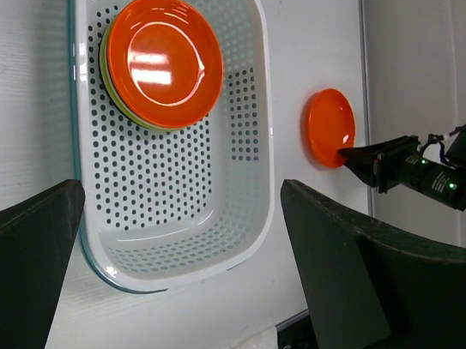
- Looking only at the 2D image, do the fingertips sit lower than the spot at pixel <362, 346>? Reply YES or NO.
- NO.
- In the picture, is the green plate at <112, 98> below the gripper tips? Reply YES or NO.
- NO.
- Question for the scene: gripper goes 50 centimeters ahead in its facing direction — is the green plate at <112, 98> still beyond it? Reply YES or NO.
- NO.
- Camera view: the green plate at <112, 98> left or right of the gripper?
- Left!
